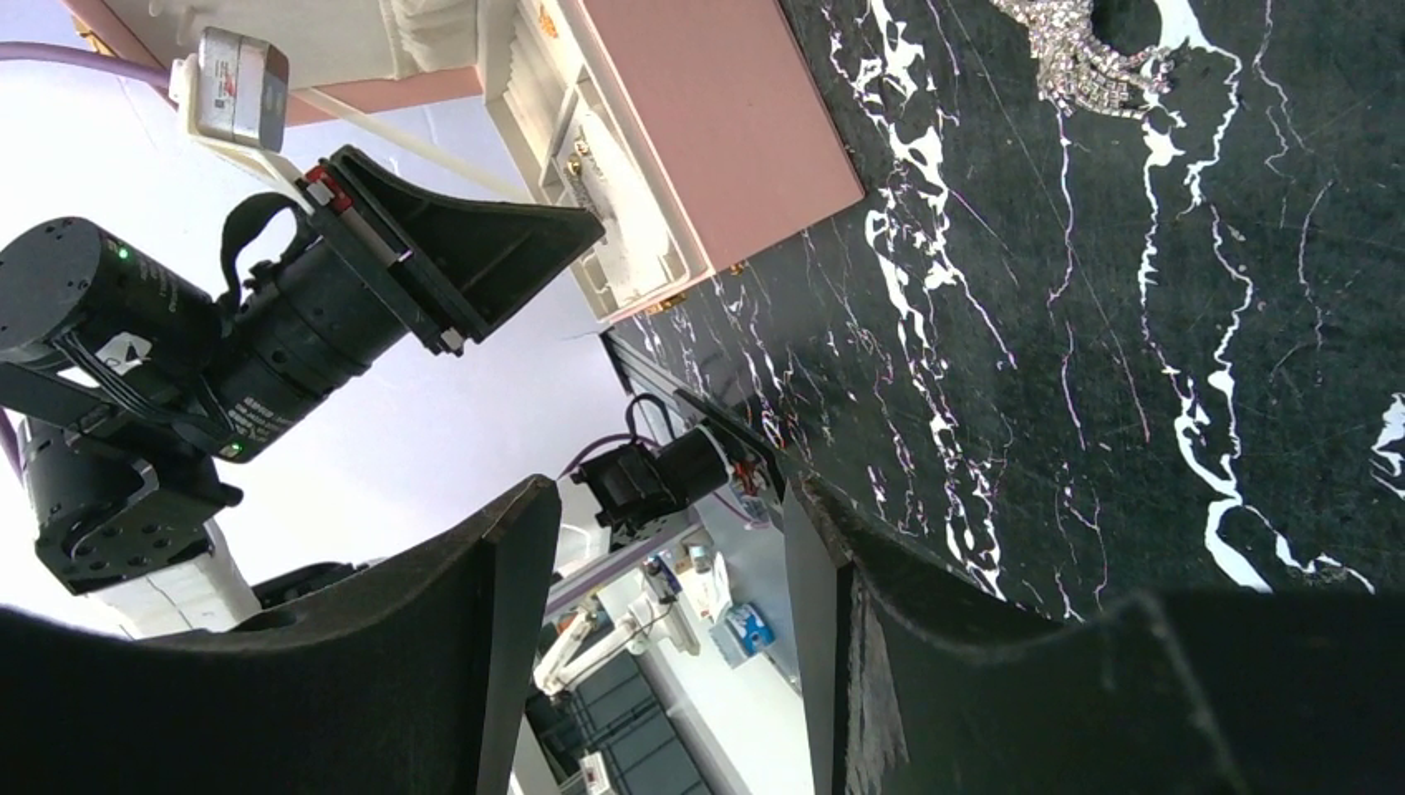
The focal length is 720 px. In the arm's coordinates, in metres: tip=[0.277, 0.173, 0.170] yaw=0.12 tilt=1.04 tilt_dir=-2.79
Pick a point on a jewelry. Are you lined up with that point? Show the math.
Jewelry: pixel (1091, 75)
Going straight down, the gripper lands at: (1176, 200)
Error right in the image: about -0.038 m
Error up in the image: about 0.015 m
Image right, in the arm's axes = (cos(yaw), sin(yaw)) = (cos(0.12), sin(0.12)) = (0.993, 0.120)
Image up, in the arm's axes = (-sin(yaw), cos(yaw)) = (-0.120, 0.993)
Move = error right * image right + error up * image up = -0.038 * (0.993, 0.120) + 0.015 * (-0.120, 0.993) = (-0.040, 0.010) m
Goal = tip + move = (0.277, 0.173) + (-0.040, 0.010) = (0.237, 0.183) m
Length of the move = sqrt((-0.040)^2 + 0.010^2) = 0.041 m
Lined up (within 0.02 m)? 0.041 >= 0.02, so no
